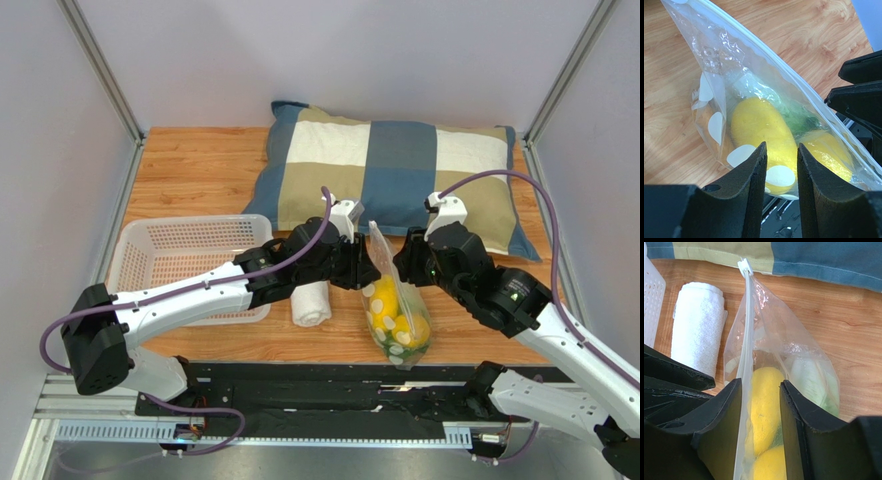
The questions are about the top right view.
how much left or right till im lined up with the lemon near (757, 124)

left: 2.2 cm

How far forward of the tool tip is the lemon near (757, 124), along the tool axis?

3.6 cm

